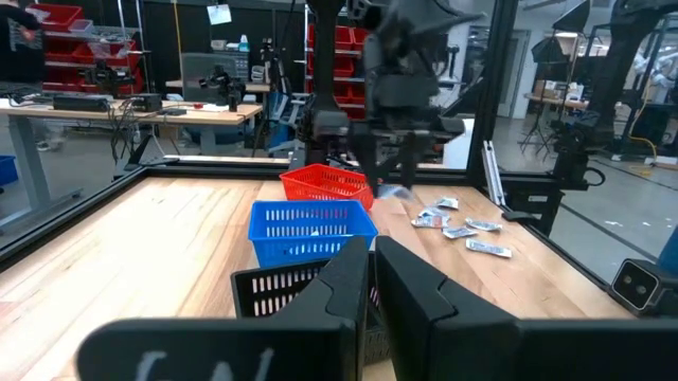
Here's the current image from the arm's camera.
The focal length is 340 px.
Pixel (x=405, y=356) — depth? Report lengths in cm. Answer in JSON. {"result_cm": 7.6}
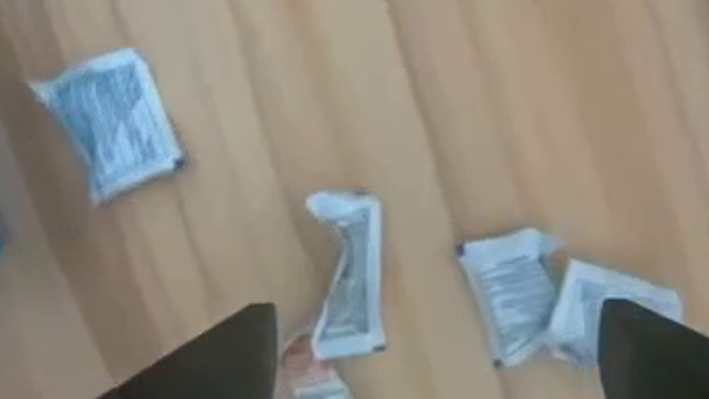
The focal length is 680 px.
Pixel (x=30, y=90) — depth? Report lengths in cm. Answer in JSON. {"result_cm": 24.6}
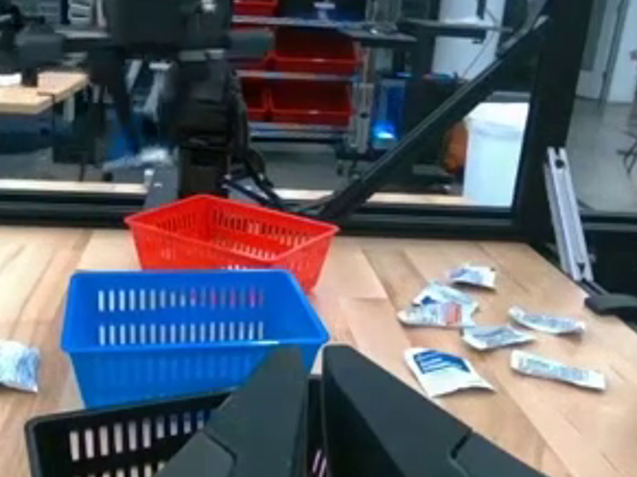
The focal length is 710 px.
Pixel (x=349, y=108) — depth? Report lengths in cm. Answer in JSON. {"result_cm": 294.5}
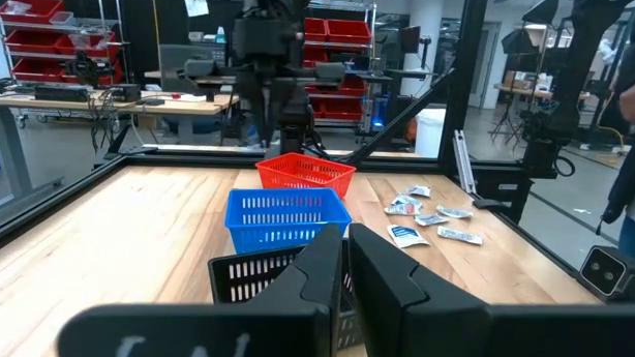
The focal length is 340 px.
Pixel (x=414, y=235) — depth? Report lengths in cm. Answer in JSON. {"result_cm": 49.9}
